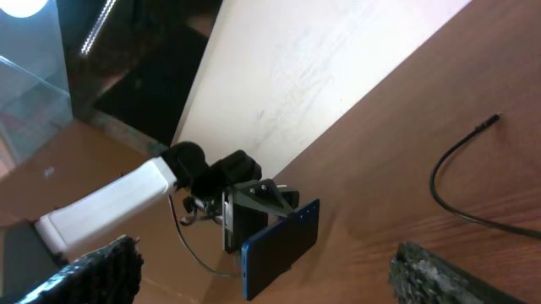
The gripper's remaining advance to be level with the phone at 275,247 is 7 inches.
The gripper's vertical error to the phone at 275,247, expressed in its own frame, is 7 inches down.
